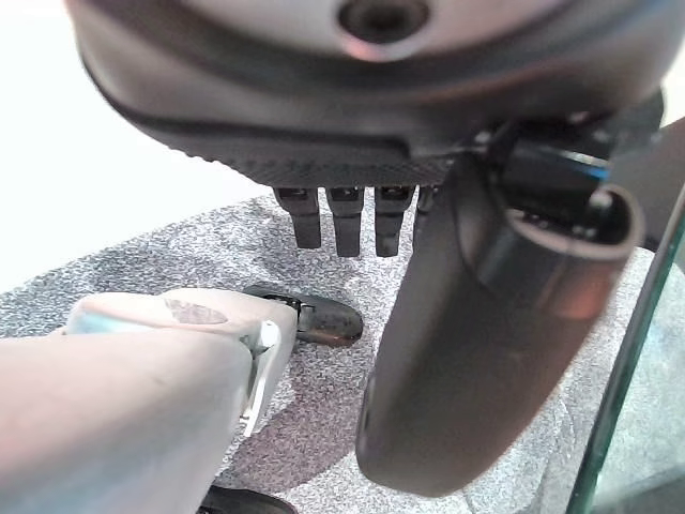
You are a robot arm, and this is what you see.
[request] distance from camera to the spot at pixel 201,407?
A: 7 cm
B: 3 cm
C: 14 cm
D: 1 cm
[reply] C
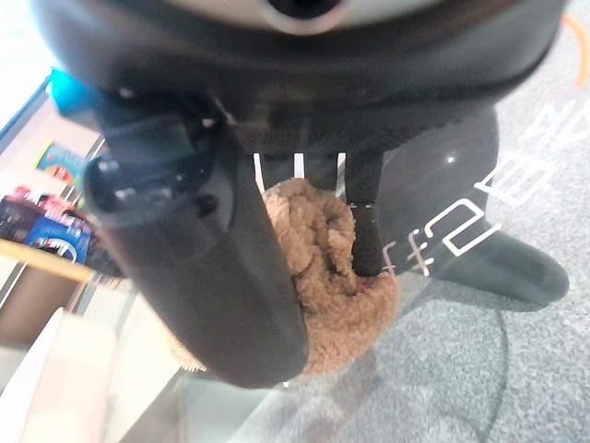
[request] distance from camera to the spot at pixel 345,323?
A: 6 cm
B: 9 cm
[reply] B
